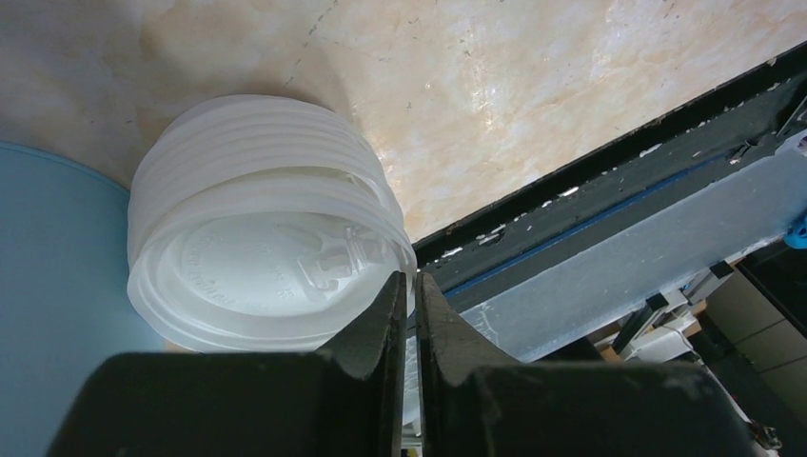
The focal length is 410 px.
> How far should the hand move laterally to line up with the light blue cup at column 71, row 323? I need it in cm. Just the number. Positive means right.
-9.7
